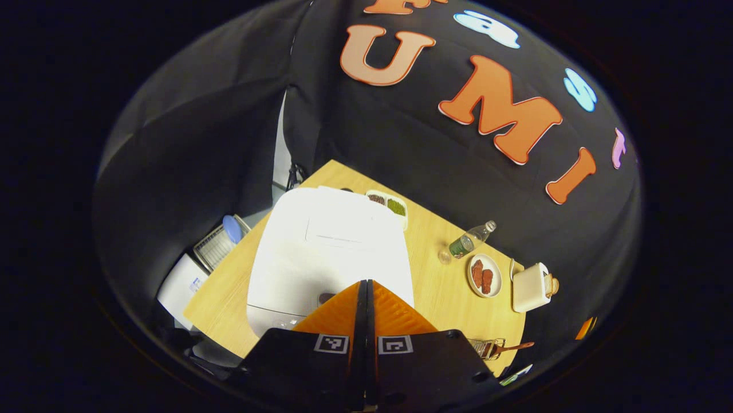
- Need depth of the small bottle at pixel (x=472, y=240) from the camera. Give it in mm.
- around 435 millimetres
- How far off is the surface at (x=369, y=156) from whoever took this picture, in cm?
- around 71.3 centimetres
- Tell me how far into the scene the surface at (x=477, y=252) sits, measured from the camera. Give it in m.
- around 0.619 metres
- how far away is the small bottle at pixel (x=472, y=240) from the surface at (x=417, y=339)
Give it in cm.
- around 46.2 centimetres
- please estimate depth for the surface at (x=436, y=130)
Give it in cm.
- around 51.4 centimetres
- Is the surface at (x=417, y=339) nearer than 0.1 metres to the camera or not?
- yes
